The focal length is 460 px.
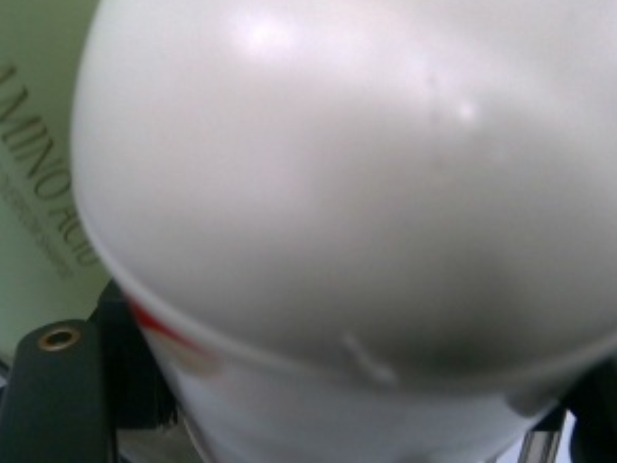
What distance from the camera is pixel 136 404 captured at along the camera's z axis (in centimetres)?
7.2

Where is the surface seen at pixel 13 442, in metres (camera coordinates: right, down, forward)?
(-0.033, 0.023, 0.049)

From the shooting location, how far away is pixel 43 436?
5.0 cm

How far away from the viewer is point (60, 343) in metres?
0.065

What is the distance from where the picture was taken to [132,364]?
0.073 meters

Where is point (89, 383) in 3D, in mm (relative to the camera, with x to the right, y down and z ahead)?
(-29, 20, 58)

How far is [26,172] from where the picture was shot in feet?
0.224

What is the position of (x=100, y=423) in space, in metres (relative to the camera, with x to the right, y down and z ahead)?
(-0.025, 0.023, 0.053)

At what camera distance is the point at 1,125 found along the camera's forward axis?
6.6 centimetres

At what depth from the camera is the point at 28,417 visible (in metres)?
0.052

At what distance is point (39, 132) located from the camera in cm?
6.7

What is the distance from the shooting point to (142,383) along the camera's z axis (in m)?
0.073
